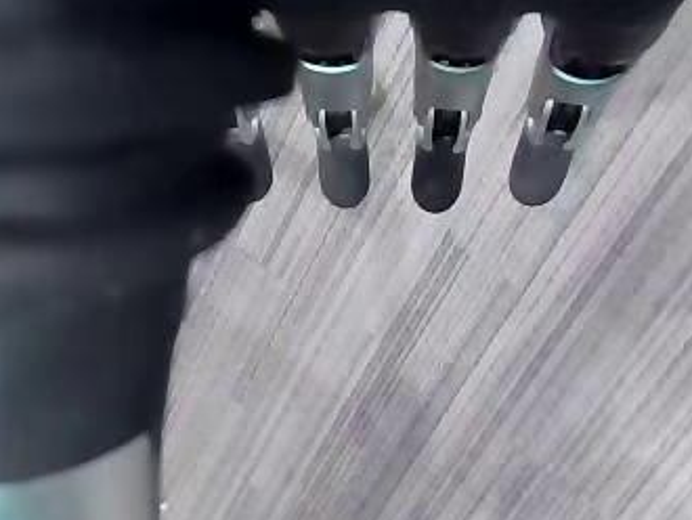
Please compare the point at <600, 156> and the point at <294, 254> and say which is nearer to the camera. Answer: Closer: the point at <600, 156>
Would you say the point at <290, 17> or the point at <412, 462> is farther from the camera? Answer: The point at <412, 462> is further away.
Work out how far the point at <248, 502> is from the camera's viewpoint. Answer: Estimated at 28.6 inches.
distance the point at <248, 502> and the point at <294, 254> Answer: They're about 11.7 inches apart.
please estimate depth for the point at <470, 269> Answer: About 24.2 inches.
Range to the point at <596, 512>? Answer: Looks like 22.1 inches.
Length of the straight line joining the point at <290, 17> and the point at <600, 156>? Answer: Roughly 20.9 inches in a straight line.
